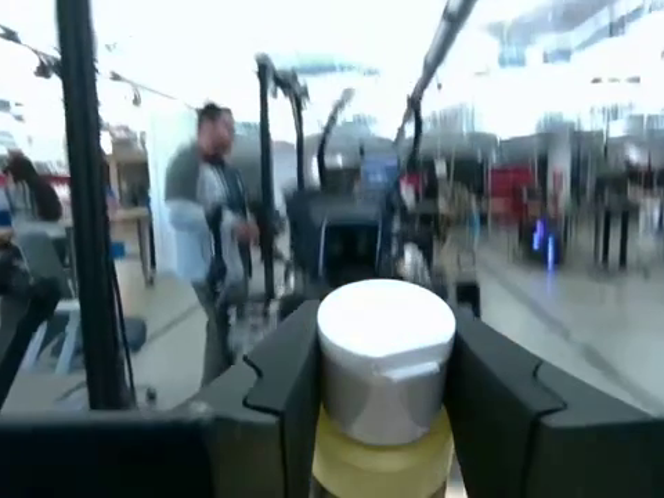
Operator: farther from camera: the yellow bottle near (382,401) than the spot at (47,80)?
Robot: No.
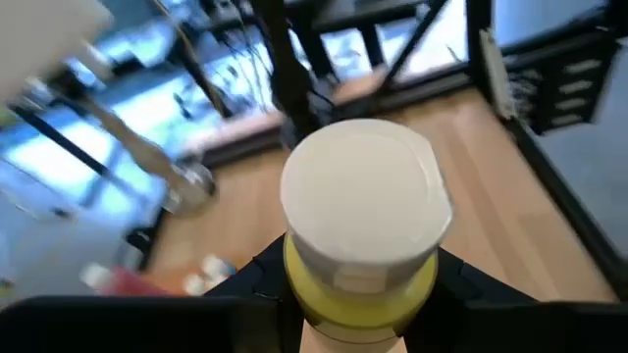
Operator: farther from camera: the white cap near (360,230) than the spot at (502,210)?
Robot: No.
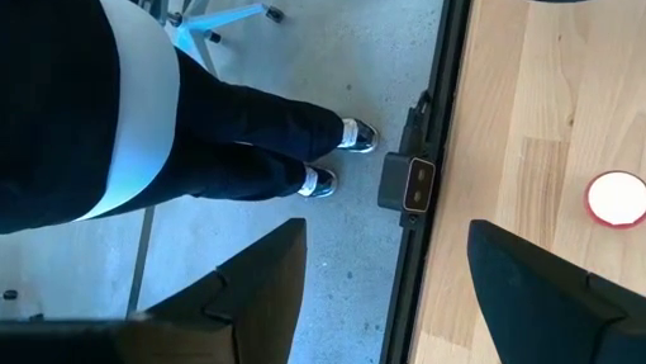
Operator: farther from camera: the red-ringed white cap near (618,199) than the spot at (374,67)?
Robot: No.
